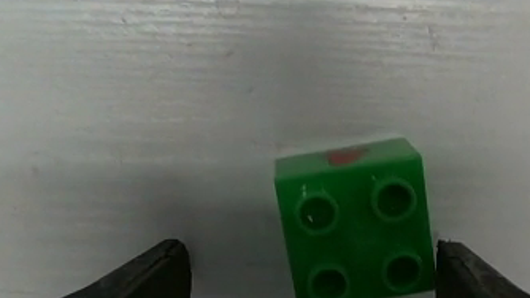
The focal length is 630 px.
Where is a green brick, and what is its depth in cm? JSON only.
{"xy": [353, 203], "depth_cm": 13.1}
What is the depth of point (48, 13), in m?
0.136
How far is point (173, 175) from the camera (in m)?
0.147
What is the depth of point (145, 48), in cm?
13.9
